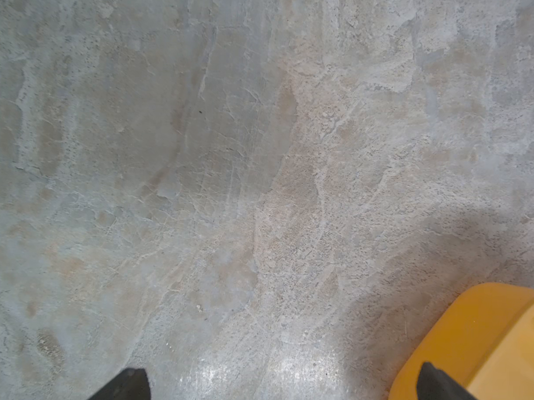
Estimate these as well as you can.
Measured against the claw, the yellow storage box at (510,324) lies right.
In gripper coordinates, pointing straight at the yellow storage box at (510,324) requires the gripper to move down.
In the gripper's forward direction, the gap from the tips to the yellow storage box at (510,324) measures 5.6 cm.
